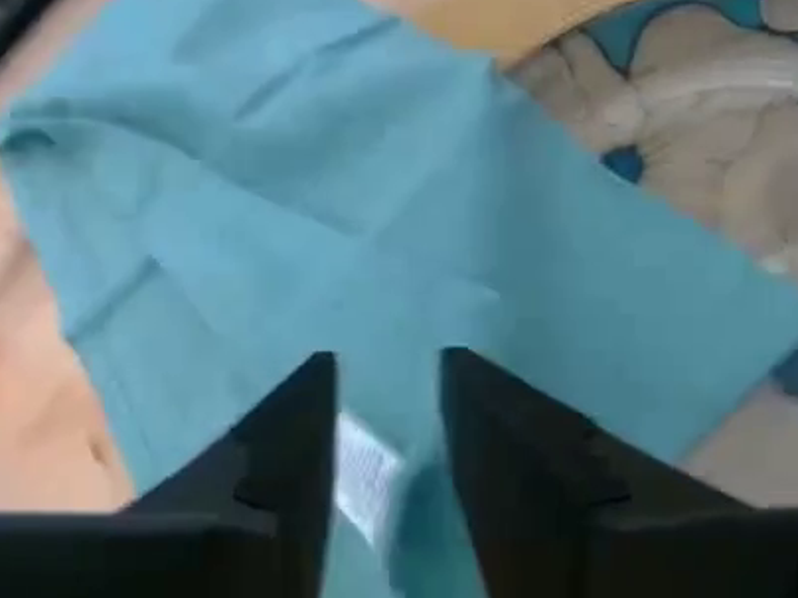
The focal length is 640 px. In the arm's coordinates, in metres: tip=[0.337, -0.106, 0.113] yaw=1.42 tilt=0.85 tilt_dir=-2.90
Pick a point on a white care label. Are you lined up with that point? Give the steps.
White care label: pixel (368, 462)
Where the gripper would land if it went straight down: (510, 463)
Gap right in the image ≈ -0.038 m
Gap up in the image ≈ -0.002 m
Image right, in the arm's axes = (cos(yaw), sin(yaw)) = (cos(1.42), sin(1.42)) = (0.150, 0.989)
Image up, in the arm's axes = (-sin(yaw), cos(yaw)) = (-0.989, 0.150)
Move = gap right × image right + gap up × image up = -0.038 × (0.150, 0.989) + (-0.002) × (-0.989, 0.150) = (-0.004, -0.038) m
Target = tip + move = (0.337, -0.106) + (-0.004, -0.038) = (0.333, -0.144) m
Distance to move = √((-0.004)² + (-0.038)²) = 0.038 m
Lined up (within 0.02 m)? 0.038 ≥ 0.02, so no
